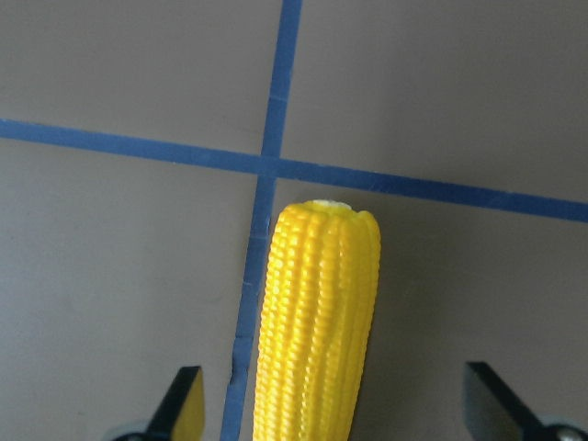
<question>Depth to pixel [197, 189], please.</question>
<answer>I'd say 223 millimetres.</answer>
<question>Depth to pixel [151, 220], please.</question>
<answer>I'd say 225 millimetres.</answer>
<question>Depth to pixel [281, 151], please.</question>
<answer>I'd say 219 millimetres.</answer>
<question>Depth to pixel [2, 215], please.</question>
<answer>I'd say 228 millimetres.</answer>
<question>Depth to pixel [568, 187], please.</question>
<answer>I'd say 215 millimetres.</answer>
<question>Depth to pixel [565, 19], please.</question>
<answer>I'd say 207 millimetres.</answer>
